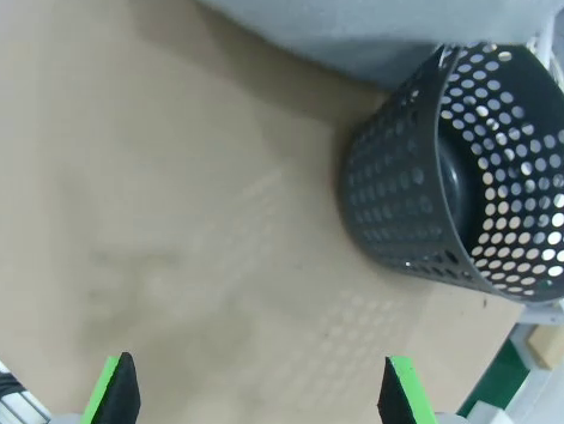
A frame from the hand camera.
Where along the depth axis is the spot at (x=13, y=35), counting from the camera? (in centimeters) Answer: ~38.9 centimeters.
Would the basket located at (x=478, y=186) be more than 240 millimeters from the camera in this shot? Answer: Yep.
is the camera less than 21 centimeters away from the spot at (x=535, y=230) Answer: Nope.
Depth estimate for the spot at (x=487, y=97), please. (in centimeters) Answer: ~44.7 centimeters.
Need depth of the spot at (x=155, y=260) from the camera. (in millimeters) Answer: ~413 millimeters.
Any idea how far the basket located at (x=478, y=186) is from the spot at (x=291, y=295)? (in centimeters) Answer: ~28.8 centimeters.
